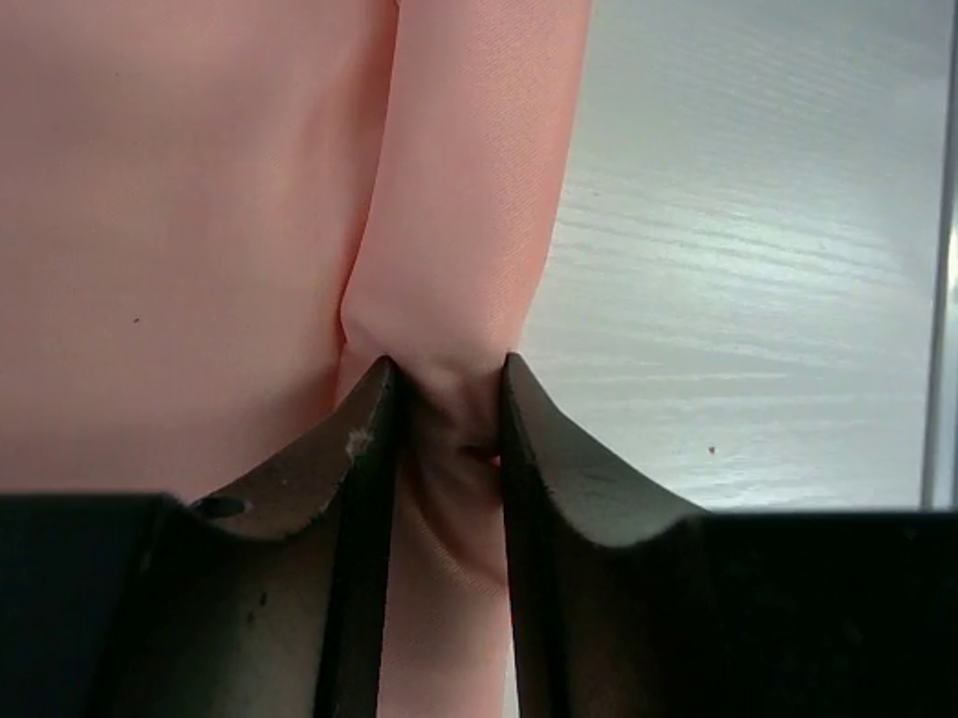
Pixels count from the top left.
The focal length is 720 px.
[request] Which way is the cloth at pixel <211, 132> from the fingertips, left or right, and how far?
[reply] I'd say 4.6 cm to the left.
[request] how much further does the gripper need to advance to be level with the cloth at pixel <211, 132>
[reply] The cloth at pixel <211, 132> is 3.3 cm ahead.
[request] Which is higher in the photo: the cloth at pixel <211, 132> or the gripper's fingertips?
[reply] In the photo, the cloth at pixel <211, 132> appears higher than the gripper's fingertips.
